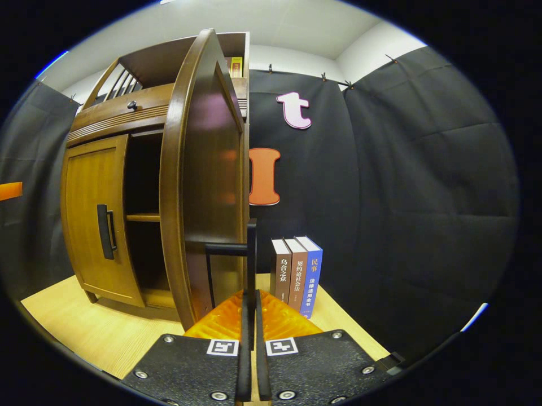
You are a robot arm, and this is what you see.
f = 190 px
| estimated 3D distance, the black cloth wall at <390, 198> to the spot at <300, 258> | 65.2 centimetres |
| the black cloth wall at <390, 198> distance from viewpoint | 77.0 centimetres |
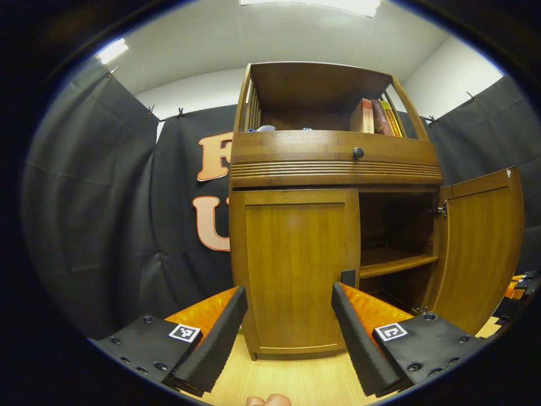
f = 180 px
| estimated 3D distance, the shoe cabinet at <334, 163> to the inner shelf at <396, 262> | 36.1 centimetres |
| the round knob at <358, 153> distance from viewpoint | 36.4 centimetres |
